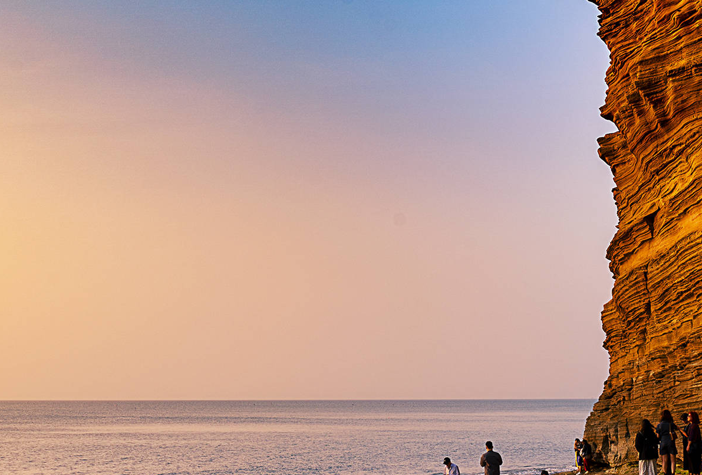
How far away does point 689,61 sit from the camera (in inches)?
826

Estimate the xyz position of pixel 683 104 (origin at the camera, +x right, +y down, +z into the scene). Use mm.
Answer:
(7776, -3118, 21432)

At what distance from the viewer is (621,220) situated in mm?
25365

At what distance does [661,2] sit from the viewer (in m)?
21.8

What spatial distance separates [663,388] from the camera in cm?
2264

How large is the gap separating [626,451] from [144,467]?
158ft

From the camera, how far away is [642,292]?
23.8m

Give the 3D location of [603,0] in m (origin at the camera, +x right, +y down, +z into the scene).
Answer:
(6.60, -6.18, 23.86)

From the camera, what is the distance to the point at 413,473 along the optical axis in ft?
202

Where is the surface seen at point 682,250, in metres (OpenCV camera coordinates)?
(7.75, 0.29, 21.57)

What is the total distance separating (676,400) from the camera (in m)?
22.0

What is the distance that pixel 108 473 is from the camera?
202 ft

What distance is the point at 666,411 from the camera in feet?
71.3

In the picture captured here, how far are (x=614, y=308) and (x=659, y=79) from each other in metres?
7.18
